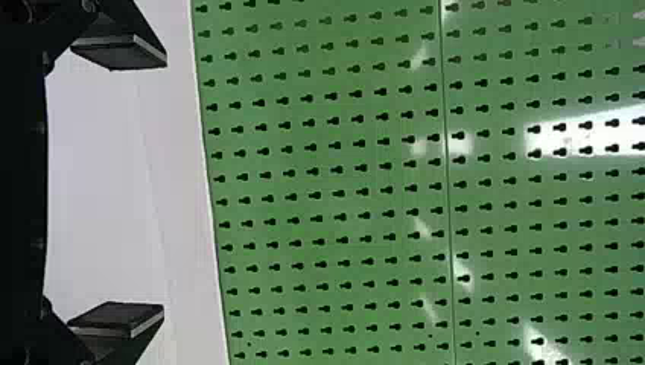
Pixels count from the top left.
What distance is the spot at pixel [371, 123] from the camera at? In centimeters, please. Number only.
=> 66.7
Report the point-to-point distance between the spot at pixel [330, 341] and the spot at pixel [335, 73]. In centimeters, please. Number only.
=> 57.1
What depth does the camera see the spot at pixel [330, 341] at? In centimeters, please. Number only.
=> 71.7
Quick one: depth of the spot at pixel [566, 238]? In centimeters, please. Number only.
=> 66.6
How far off is the spot at pixel [289, 123] from whoever took this picture? In centimeters, please. Number only.
=> 69.1
Could you tell me how far apart the spot at pixel [566, 238] and the spot at pixel [271, 177] really are? In centimeters, please. Number only.
=> 62.0
How far is the spot at pixel [487, 330] away from the spot at pixel [289, 123]? In centimeters, please. Number only.
=> 60.8
Is the separation between the spot at pixel [335, 73] and the camera under 100 cm? Write 1 for yes and 0 for no.
=> 1
